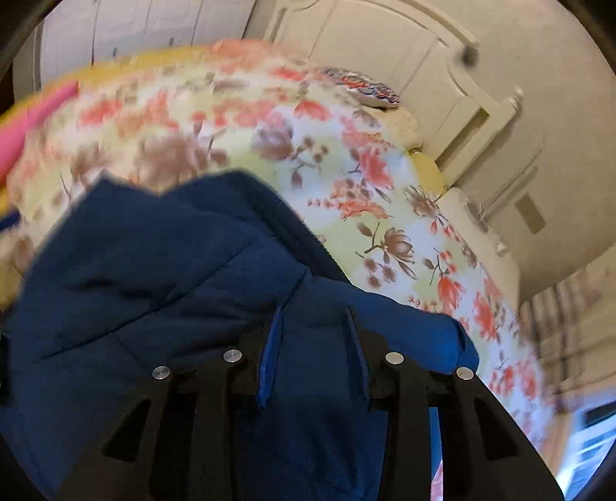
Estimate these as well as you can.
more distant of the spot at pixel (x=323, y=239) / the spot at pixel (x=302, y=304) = the spot at pixel (x=323, y=239)
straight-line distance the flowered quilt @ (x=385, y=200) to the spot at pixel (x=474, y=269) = 0.216 m
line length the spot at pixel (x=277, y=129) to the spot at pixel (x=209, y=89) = 0.136 m
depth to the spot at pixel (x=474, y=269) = 0.358 m
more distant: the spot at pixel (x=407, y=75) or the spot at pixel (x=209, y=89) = the spot at pixel (x=407, y=75)
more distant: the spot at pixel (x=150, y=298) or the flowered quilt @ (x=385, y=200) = the flowered quilt @ (x=385, y=200)
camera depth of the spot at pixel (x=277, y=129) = 0.282 m
